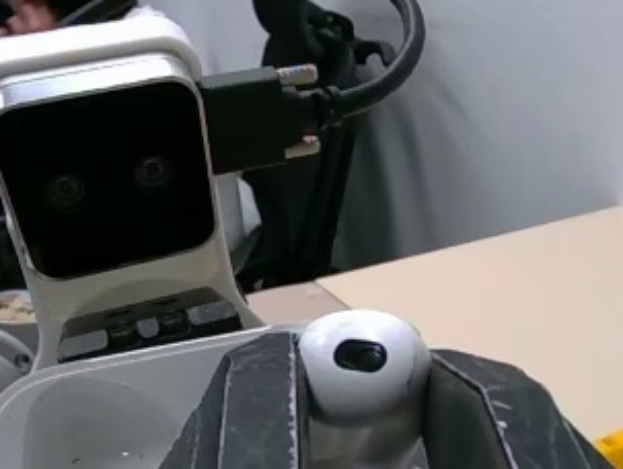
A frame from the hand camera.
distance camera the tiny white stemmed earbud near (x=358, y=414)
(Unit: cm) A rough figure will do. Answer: 9
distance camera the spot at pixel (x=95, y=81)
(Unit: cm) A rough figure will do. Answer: 15
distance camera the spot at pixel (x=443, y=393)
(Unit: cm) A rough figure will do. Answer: 9
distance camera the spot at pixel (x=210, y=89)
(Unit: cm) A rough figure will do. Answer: 16
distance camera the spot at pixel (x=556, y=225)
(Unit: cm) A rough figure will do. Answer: 90
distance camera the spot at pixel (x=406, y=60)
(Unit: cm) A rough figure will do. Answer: 19
